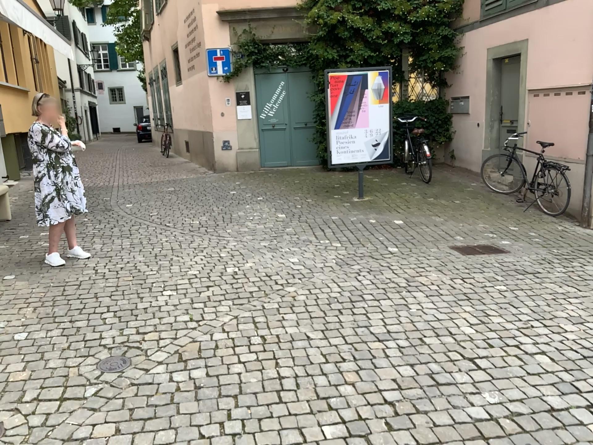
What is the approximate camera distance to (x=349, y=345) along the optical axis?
312cm

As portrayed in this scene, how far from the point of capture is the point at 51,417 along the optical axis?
94.0 inches

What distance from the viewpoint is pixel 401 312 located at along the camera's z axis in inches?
142

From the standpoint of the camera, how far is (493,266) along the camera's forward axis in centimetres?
472

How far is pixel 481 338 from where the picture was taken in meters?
3.21

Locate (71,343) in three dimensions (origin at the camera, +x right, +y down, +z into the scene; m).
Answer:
(-1.40, 0.76, 3.15)

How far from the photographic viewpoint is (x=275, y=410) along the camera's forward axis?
8.00 ft

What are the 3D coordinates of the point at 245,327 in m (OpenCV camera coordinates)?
(-0.32, 0.72, 3.41)

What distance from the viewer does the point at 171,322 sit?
348 centimetres

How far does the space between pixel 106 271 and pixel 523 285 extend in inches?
146

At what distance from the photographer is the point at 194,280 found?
14.2 feet

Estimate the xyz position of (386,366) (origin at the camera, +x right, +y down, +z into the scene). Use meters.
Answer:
(0.55, 0.83, 2.86)

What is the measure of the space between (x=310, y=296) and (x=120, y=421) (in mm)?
1902

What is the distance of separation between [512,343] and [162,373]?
2169 mm

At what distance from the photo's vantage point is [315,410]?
8.00ft

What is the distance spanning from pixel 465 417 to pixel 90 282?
10.4 ft

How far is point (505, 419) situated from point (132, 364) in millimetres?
2033
